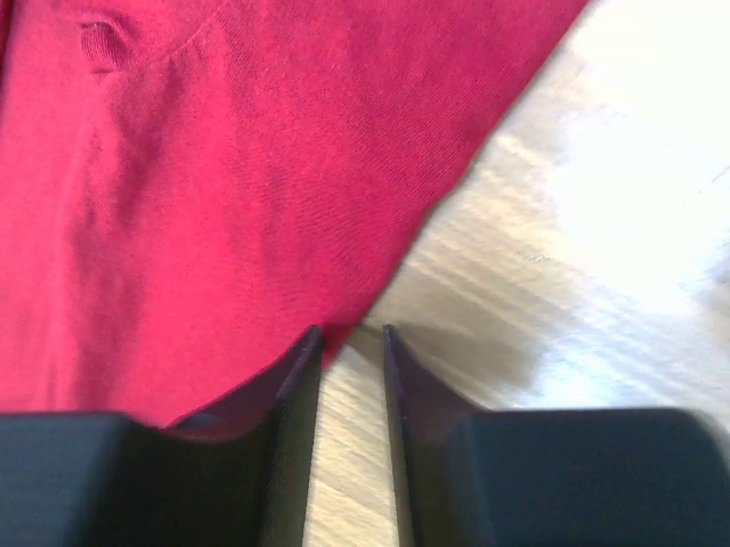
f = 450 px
The lateral shift required before the jaws line up with the red soft cloth t-shirt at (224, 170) is 4.2 centimeters left.
